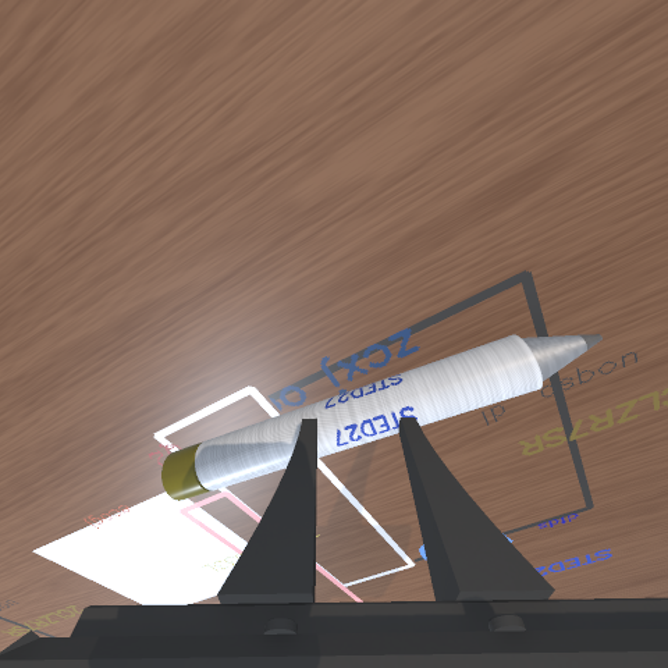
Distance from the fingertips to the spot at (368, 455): 4 centimetres.
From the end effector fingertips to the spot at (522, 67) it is 10 centimetres.
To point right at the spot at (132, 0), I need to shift 5 centimetres to the left and 10 centimetres up.
